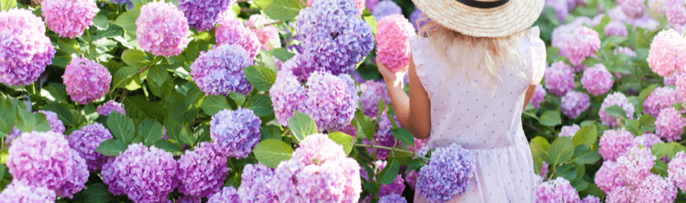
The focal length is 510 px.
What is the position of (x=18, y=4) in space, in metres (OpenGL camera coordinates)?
(-1.13, 0.34, -1.79)

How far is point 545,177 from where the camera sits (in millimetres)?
2269

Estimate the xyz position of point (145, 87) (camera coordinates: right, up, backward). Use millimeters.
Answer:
(-805, 58, -2086)

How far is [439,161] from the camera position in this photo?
5.21 ft

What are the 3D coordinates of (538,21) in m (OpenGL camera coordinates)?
(1.54, 0.63, -4.03)

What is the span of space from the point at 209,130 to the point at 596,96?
7.59 ft

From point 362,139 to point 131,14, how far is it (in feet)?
2.92

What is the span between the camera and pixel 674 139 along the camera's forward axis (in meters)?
2.24

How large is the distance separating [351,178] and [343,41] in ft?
1.44

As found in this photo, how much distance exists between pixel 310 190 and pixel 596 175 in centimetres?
144

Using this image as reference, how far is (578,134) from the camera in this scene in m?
2.30

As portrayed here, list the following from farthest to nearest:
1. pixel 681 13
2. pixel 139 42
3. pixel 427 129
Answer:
pixel 681 13
pixel 427 129
pixel 139 42

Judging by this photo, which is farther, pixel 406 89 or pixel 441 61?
pixel 406 89

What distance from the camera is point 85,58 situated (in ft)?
5.49

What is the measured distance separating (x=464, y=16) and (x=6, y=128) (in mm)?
1314

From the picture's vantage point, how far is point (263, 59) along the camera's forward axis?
1.60 meters

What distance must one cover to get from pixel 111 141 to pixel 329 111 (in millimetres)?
636

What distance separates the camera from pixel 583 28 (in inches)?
117

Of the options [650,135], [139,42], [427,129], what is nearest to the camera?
[139,42]

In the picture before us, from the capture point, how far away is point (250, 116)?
4.58 feet

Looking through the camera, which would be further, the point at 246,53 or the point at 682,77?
the point at 682,77

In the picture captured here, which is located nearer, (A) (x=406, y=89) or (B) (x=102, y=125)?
(B) (x=102, y=125)

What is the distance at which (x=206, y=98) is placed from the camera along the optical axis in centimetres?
150
